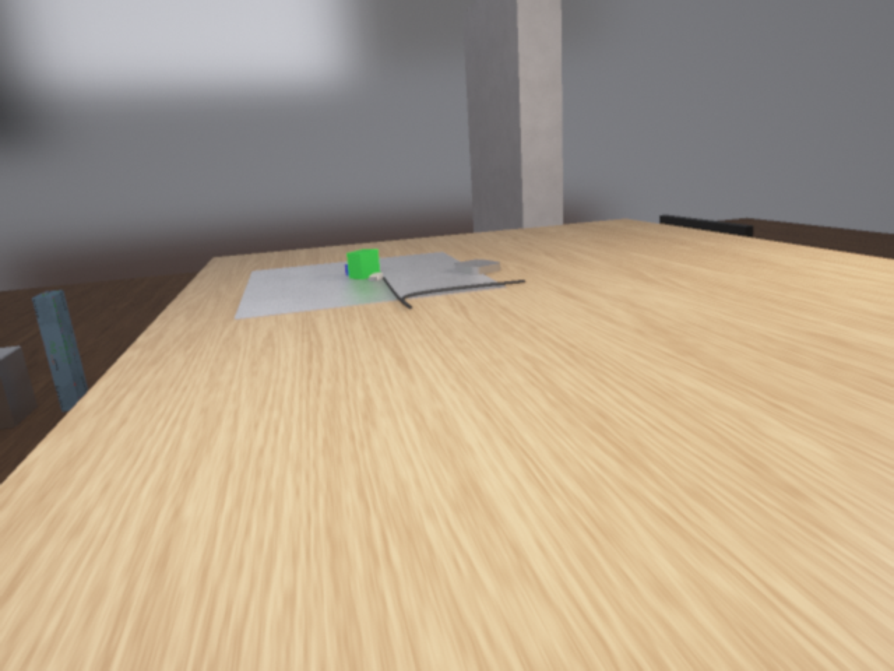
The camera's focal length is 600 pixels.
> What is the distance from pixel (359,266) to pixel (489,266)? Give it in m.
0.229 metres
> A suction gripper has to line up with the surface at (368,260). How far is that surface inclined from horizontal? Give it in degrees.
89°
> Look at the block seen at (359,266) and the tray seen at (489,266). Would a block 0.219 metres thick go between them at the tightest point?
No
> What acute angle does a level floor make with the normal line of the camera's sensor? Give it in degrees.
16°
